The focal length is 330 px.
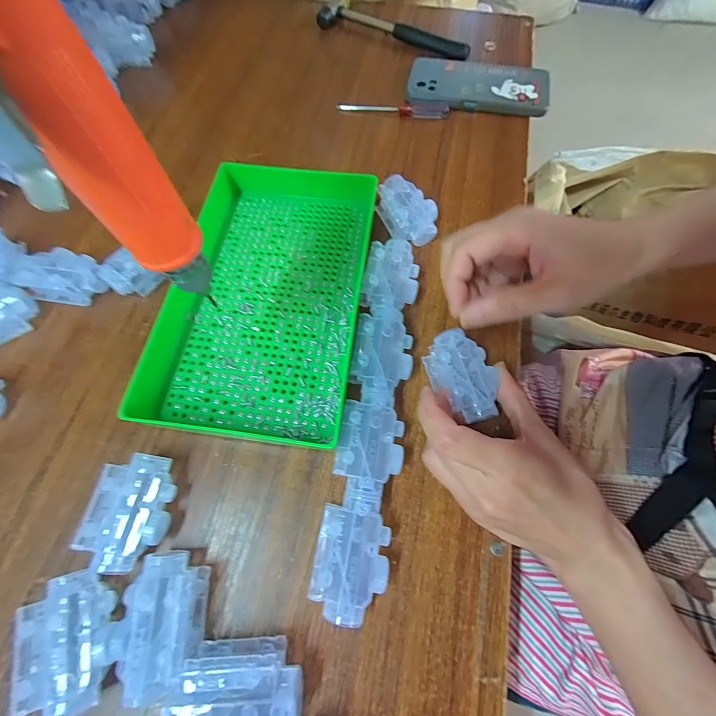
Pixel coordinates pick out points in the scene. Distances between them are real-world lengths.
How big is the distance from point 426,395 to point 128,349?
251 mm

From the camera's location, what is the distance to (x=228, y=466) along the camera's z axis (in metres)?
0.244

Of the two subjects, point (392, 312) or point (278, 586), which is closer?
point (278, 586)

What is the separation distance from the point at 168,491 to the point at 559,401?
0.381 m

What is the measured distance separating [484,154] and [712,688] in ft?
1.436

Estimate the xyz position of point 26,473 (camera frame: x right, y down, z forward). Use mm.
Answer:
(-240, 84, 242)

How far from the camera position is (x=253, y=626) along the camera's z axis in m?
0.209

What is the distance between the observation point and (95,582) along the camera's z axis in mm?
203

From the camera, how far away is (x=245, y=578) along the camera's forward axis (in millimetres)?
219

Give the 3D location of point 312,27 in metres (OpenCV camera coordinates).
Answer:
(-0.061, -0.446, 0.451)

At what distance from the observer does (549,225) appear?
20.3 cm

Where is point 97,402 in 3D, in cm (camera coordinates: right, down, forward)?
(-20.6, 3.6, 26.4)

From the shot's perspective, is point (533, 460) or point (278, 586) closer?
point (533, 460)

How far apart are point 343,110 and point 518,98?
0.659ft

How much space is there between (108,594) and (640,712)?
0.315 m

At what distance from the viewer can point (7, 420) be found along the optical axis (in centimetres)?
25.7

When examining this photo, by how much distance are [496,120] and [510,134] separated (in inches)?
1.00

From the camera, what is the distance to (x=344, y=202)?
12.79 inches

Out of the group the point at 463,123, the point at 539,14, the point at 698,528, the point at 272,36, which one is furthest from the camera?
the point at 539,14

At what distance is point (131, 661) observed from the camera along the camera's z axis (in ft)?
0.603

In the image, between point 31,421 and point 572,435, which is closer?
point 31,421

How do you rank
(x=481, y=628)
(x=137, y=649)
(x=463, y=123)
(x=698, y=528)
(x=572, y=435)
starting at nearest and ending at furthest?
(x=137, y=649) → (x=481, y=628) → (x=698, y=528) → (x=572, y=435) → (x=463, y=123)

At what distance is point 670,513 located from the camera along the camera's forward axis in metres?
0.259
